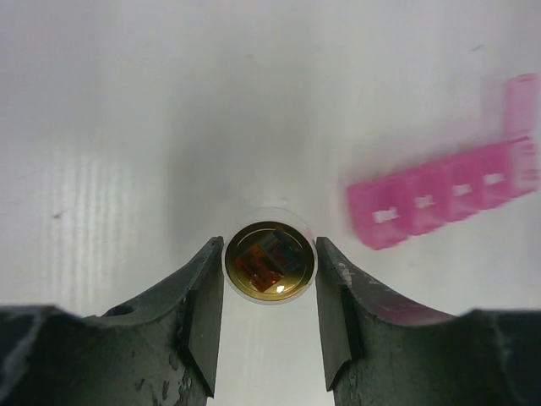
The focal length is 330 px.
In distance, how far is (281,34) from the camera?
0.18 meters

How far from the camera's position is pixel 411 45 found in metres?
0.21

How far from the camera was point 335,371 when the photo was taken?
0.10m

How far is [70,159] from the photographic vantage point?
0.518ft

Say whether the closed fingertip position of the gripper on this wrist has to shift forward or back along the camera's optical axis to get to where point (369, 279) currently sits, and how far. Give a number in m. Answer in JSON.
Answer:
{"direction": "back", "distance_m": 0.053}

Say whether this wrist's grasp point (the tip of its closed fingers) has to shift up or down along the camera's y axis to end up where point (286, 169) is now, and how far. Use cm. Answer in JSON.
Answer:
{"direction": "up", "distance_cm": 3.8}

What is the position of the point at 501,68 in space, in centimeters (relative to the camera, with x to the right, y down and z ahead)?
(16.4, -9.7, 23.7)

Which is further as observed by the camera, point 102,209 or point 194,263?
point 102,209

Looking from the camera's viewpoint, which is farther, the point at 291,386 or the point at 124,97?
the point at 291,386

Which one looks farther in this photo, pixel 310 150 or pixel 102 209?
pixel 310 150

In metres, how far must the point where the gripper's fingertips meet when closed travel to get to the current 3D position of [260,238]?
0.02

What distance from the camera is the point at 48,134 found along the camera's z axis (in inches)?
6.08

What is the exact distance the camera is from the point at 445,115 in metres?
0.23

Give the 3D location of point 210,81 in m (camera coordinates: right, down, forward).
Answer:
(-0.035, -0.064, 0.175)

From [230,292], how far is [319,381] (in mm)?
87

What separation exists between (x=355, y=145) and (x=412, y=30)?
0.09 m

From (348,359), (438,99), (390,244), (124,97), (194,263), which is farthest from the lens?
(438,99)

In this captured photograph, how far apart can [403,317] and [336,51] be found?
174mm

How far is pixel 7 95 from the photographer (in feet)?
0.49

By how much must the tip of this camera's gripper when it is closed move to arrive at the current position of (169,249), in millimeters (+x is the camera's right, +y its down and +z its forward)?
(-54, 6, 27)

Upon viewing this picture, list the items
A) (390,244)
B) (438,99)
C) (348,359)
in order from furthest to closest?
(438,99), (390,244), (348,359)

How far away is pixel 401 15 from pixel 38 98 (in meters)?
0.21

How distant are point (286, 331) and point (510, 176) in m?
0.18

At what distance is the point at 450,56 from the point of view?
22.2 cm

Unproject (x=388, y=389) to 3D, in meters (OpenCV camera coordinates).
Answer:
(0.022, 0.036, 0.063)

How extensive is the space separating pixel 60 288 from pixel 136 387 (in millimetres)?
132

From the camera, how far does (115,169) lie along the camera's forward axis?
6.47 inches
